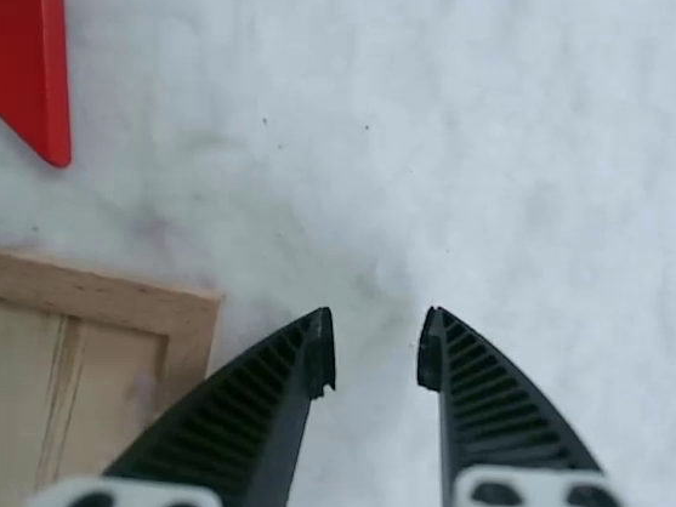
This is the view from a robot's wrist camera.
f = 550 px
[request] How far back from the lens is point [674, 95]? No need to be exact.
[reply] Somewhere near 0.12 metres.
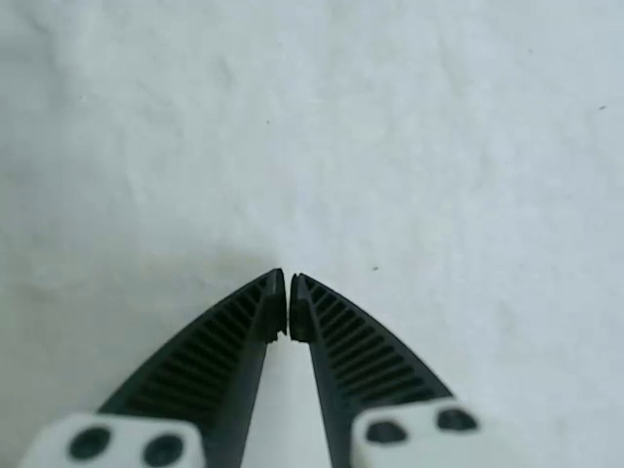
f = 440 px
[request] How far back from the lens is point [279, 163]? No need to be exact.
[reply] Somewhere near 0.15 metres.
